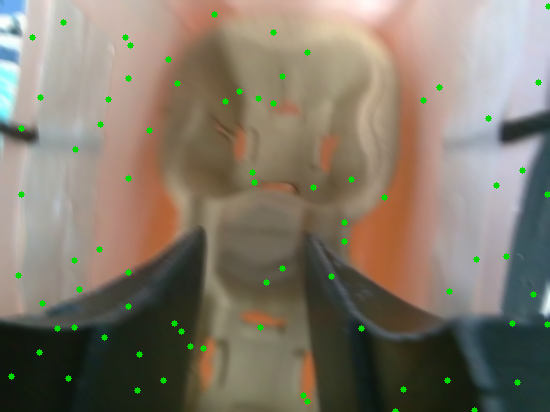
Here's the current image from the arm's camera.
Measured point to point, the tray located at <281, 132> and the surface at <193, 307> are 11.4 cm apart.
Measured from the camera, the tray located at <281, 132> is 21.2 cm away.
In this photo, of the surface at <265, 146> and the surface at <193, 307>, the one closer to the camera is the surface at <193, 307>.
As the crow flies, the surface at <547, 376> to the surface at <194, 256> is 11.0 cm.
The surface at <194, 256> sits 13.0 cm from the camera.
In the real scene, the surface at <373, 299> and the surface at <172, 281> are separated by 5.1 cm, point to point.
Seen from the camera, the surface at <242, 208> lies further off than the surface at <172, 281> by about 5.7 cm.
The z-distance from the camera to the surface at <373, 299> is 8.6 cm.
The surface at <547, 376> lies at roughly 3.1 cm from the camera.
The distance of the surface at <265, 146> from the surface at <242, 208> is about 6.2 cm.
